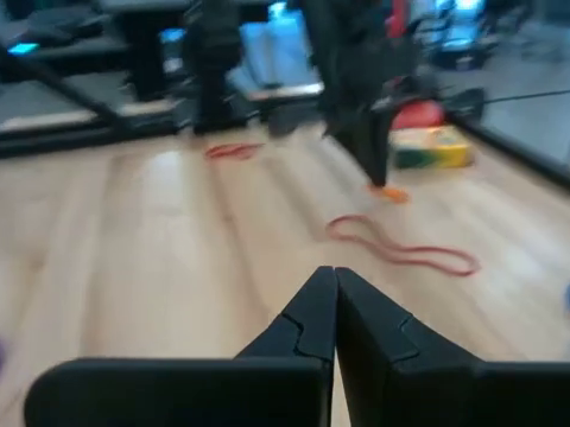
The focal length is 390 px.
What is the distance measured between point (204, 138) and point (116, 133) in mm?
133

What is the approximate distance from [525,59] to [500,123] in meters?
1.97

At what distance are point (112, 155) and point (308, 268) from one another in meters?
0.37

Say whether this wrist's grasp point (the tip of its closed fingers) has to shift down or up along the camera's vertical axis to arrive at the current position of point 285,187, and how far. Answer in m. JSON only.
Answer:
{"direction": "up", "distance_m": 0.050}

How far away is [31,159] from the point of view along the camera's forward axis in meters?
0.57

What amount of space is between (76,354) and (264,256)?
169 millimetres

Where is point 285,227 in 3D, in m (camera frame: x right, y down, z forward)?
(0.001, 0.015, 0.406)

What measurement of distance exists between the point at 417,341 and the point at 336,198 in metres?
0.39

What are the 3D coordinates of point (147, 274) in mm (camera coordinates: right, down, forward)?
(-124, 56, 355)

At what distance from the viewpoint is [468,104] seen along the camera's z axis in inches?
24.87

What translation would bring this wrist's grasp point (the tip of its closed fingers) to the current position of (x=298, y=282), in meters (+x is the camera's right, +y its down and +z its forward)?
(-0.003, 0.042, 0.228)

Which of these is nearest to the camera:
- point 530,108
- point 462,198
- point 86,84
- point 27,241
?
point 27,241

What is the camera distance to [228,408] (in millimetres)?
34

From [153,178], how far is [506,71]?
170.72 inches

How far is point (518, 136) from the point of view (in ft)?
8.39

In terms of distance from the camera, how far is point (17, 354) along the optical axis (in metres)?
0.29

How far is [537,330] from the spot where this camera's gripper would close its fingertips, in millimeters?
257

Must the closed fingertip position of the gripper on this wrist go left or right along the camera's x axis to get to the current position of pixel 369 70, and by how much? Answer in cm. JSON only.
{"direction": "right", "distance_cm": 5.9}

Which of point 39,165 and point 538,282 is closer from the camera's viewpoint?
point 538,282

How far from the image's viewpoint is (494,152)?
0.53 metres

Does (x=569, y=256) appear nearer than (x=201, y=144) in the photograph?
Yes

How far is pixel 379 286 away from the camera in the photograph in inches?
12.95

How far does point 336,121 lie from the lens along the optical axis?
14.36 inches

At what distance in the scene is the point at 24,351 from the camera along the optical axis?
0.956 ft

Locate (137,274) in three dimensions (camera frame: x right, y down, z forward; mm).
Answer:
(-134, 56, 355)

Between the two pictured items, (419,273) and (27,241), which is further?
(27,241)

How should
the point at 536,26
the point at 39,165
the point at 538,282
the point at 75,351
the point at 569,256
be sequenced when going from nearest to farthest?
the point at 75,351 < the point at 538,282 < the point at 569,256 < the point at 39,165 < the point at 536,26
